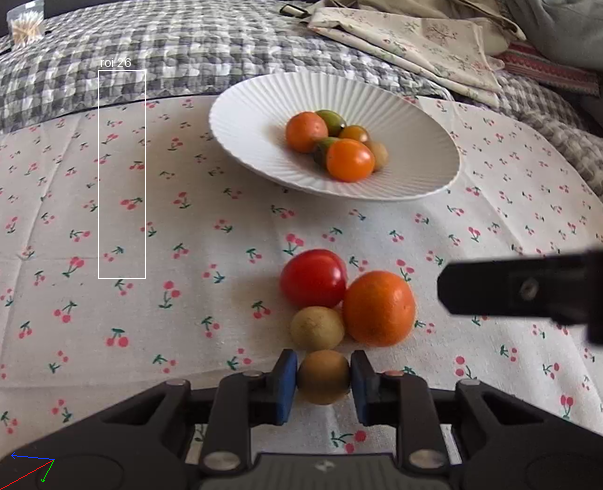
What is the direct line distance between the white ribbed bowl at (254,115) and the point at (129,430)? 28.1 cm
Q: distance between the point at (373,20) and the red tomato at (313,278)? 55.9 cm
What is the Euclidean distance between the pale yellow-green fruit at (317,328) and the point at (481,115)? 40.5 cm
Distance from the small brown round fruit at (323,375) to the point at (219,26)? 45.0 cm
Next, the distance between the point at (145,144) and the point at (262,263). 17.8 cm
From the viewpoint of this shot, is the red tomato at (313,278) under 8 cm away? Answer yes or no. no
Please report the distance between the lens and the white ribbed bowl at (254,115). 29.7 cm
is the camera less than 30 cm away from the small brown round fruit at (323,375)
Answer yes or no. yes
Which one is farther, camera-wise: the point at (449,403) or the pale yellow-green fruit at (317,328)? the pale yellow-green fruit at (317,328)
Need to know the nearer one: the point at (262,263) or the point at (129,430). the point at (129,430)
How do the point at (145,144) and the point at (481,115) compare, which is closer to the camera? the point at (145,144)
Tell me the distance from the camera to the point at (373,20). 52.8 cm
